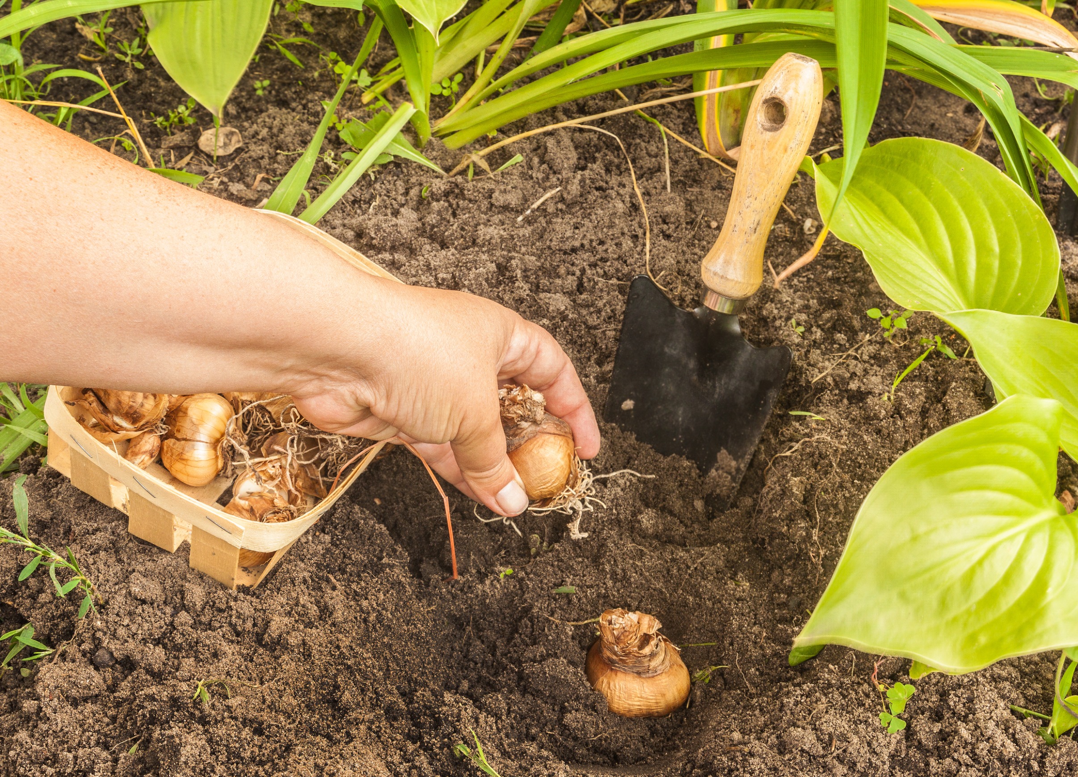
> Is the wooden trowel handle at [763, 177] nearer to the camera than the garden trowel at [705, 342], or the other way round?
The wooden trowel handle.
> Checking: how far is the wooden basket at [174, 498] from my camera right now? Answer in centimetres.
About 37.8 centimetres.
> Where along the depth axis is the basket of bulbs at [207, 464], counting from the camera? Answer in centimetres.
About 41.4 centimetres.
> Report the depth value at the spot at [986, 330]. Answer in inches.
About 13.2 inches.
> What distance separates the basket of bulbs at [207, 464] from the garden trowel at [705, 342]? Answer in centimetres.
About 26.6 centimetres.
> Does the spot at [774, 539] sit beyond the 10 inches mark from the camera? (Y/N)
Y.
